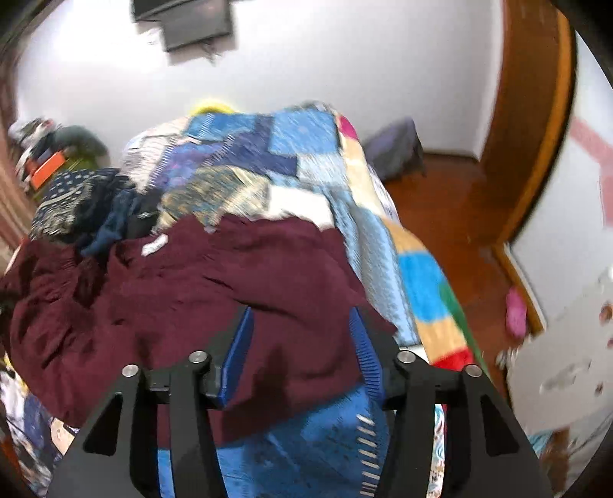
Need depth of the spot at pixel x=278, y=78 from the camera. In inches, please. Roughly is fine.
43 in

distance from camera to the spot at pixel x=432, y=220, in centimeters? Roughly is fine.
112 cm

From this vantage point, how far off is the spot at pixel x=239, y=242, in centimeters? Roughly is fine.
22 cm

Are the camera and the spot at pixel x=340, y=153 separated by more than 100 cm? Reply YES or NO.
NO

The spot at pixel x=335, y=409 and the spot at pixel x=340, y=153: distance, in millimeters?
616 mm

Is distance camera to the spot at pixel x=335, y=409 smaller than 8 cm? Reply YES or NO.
NO

